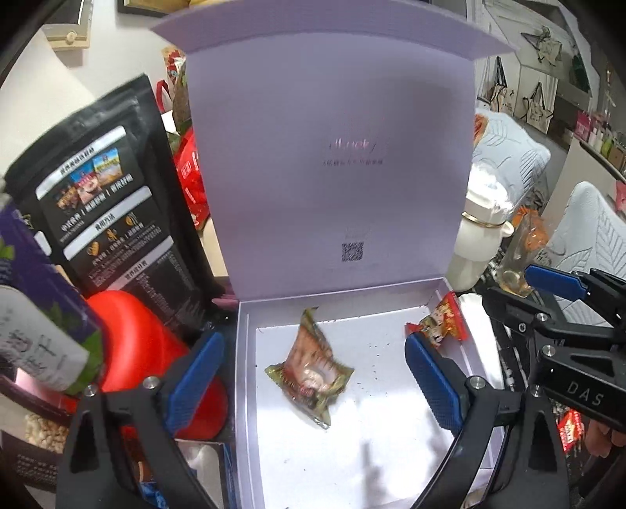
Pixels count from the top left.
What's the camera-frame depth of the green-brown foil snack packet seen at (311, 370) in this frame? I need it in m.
0.175m
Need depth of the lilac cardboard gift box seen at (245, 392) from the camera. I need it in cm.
18.7cm
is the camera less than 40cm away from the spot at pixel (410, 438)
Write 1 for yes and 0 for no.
1
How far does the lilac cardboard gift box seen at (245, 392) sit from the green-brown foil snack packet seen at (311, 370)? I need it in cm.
6.8cm
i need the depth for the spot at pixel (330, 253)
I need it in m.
0.203m
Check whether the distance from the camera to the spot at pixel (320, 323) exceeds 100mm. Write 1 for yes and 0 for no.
1
